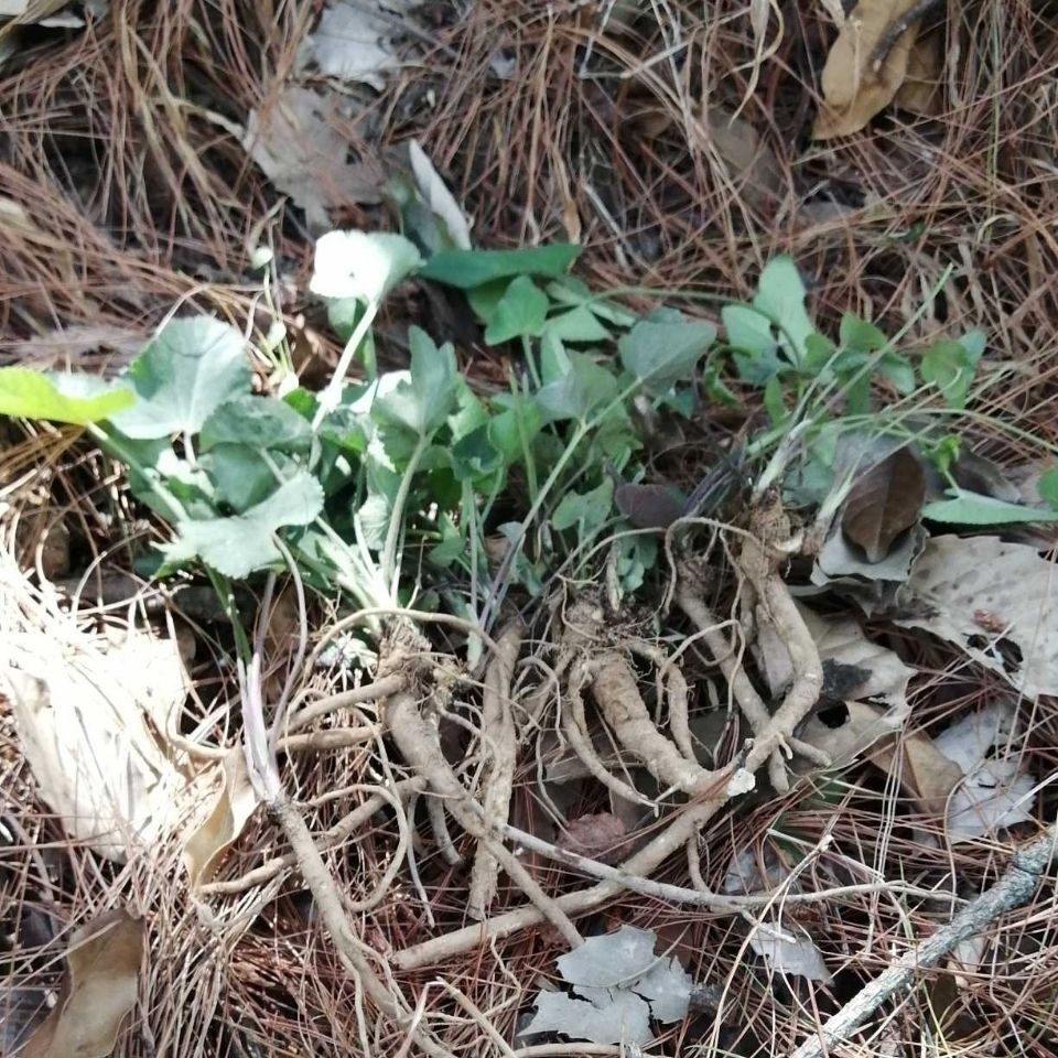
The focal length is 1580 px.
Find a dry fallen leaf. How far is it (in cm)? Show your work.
Pixel: (308, 155)
Opposite edges: (266, 109), (360, 202)
Size in the image = √((360 − 266)² + (202 − 109)²) = 132 px
Real size ≈ 6.1 cm
Depth = focal length × real size ÷ size in the image = 1580 × 6.1 ÷ 132 = 73.0 cm
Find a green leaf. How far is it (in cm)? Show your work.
Pixel: (248, 530)
Opposite edges: (171, 562), (322, 495)
Size in the image = √((322 − 171)² + (562 − 495)²) = 165 px
Real size ≈ 6.1 cm
Depth = focal length × real size ÷ size in the image = 1580 × 6.1 ÷ 165 = 58.4 cm
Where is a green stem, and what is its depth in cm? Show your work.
Pixel: (399, 516)
Opposite edges: (392, 597), (421, 436)
Size in the image = √((421 − 392)² + (597 − 436)²) = 164 px
Real size ≈ 6.2 cm
Depth = focal length × real size ÷ size in the image = 1580 × 6.2 ÷ 164 = 59.7 cm
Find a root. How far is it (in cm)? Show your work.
Pixel: (496, 762)
Opposite edges: (483, 916), (514, 625)
Size in the image = √((514 − 483)² + (916 − 625)²) = 293 px
Real size ≈ 10.7 cm
Depth = focal length × real size ÷ size in the image = 1580 × 10.7 ÷ 293 = 57.7 cm
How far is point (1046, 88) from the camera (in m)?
0.713
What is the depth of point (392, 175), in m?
0.717
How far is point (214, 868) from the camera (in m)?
0.571
